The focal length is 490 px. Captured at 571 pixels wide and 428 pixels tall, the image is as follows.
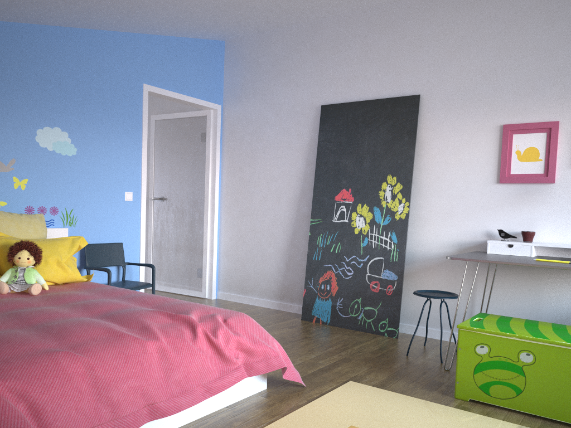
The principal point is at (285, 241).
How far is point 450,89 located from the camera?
3962 millimetres

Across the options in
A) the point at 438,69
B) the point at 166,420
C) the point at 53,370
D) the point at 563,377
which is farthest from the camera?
the point at 438,69

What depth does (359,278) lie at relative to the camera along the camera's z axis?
428cm

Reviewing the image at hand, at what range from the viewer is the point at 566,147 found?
11.5ft

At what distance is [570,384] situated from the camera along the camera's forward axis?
243 centimetres

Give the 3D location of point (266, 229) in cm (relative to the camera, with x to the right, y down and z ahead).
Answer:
(-20, -12, 510)

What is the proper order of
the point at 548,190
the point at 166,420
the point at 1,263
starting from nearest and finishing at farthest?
the point at 166,420, the point at 1,263, the point at 548,190

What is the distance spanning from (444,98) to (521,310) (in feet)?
5.80

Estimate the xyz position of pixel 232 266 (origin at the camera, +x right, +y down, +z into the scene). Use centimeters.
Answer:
(-58, 28, 539)

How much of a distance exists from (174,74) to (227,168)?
1.10m

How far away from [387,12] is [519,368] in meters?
3.15

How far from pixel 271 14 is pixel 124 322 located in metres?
3.07

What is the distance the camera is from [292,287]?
493 cm

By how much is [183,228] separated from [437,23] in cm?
332

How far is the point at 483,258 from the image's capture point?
3.16 metres

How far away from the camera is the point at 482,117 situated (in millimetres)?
3827

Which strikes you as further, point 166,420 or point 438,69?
point 438,69

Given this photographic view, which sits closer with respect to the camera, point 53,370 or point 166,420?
point 53,370

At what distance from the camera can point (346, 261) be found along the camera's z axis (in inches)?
172

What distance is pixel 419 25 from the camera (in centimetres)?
410

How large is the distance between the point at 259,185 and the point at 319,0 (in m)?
1.89

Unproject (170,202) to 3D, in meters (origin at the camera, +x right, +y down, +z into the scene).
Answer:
(-1.33, -0.45, 5.72)
